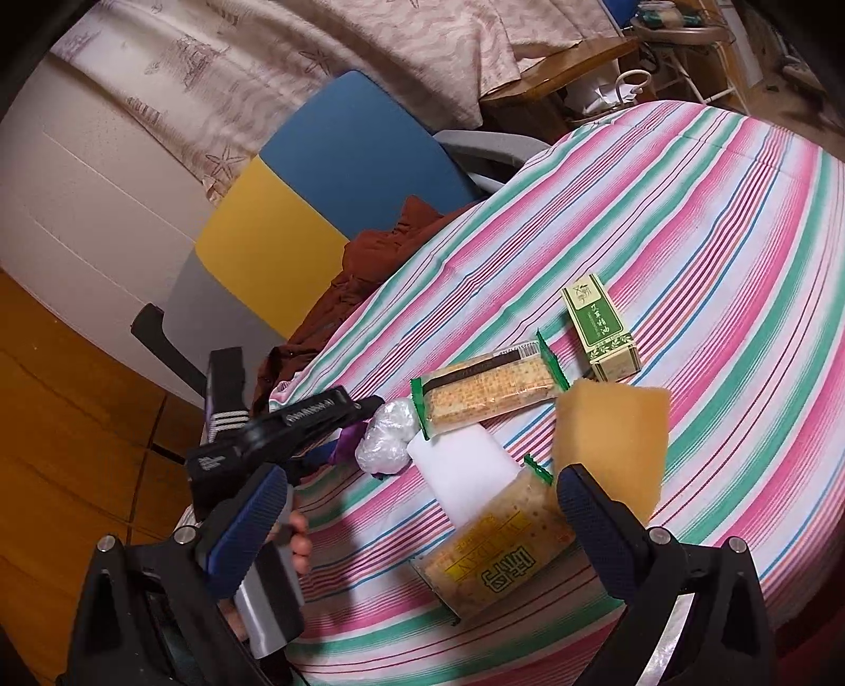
Input: If the yellow sponge gets picked up only if it is not farther from the camera than the white block located at (465, 470), does the yellow sponge get picked up?
A: no B: yes
Output: B
Input: With a depth crop keeping only points closer than some threshold, which of the white block located at (465, 470) or the purple packet located at (349, 438) could be kept while the other is removed?
A: the white block B: the purple packet
Output: A
Input: Suppose two copies of the yellow sponge slid sideways at the same speed in opposite directions. Which way, left or right, is the one that exits the photo first going?
A: left B: right
Output: B
Input: After turning the image a quarter turn counterclockwise, would the green-ended cracker pack located at (491, 391) sit above or below the purple packet located at (349, 438)?
A: below B: above
Output: B
Input: After turning the image a quarter turn clockwise, would the white block located at (465, 470) sit below or above the yellow sponge?
A: below B: above
Output: B
Input: To stack the green-ended cracker pack located at (491, 391) on top of the purple packet located at (349, 438), which way across the picture must the green-ended cracker pack located at (491, 391) be moved, right or left?
A: right B: left
Output: B
